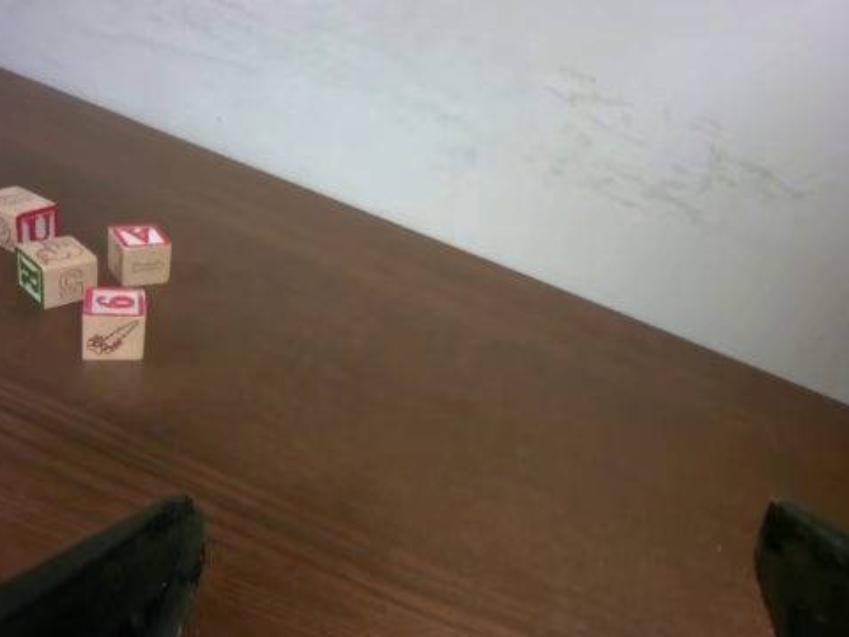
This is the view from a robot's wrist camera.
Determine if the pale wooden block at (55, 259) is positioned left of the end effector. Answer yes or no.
yes
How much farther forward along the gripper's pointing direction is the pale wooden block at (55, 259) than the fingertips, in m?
0.244 m
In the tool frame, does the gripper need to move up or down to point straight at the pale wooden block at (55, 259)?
down
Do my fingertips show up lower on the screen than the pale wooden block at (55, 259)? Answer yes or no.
yes
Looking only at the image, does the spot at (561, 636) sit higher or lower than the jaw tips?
lower
